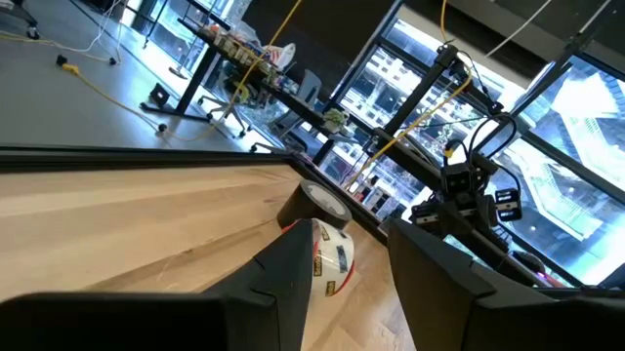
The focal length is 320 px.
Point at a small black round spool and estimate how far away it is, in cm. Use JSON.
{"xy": [313, 203], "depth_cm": 50.0}
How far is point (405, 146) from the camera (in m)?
1.213
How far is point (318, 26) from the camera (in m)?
3.792
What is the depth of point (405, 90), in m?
3.648
